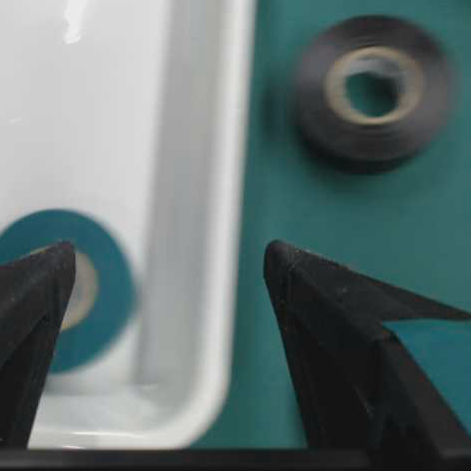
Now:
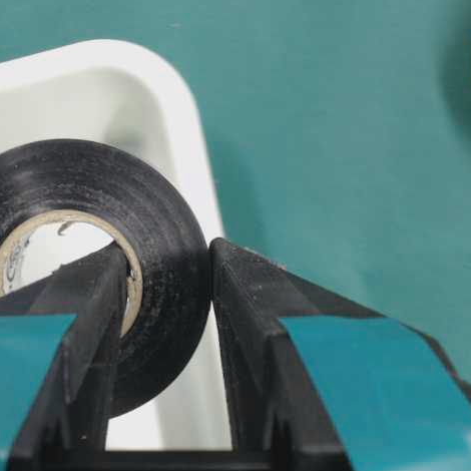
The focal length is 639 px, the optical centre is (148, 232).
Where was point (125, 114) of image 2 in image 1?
out of view
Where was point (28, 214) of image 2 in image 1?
out of view
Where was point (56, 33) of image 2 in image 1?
out of view
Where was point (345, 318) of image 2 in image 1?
on the gripper
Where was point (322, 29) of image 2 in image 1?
out of view
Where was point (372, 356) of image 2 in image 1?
on the gripper
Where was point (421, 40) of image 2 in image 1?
out of view
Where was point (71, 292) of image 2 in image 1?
on the gripper
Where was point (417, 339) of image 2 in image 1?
on the gripper
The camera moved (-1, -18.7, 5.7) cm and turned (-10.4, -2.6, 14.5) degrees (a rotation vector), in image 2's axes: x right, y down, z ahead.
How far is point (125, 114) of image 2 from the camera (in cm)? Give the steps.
In image 1: out of view, so can't triangulate
Depth ≈ 22.9 cm
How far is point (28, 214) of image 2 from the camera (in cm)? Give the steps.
In image 1: out of view, so can't triangulate
Depth ≈ 14.3 cm
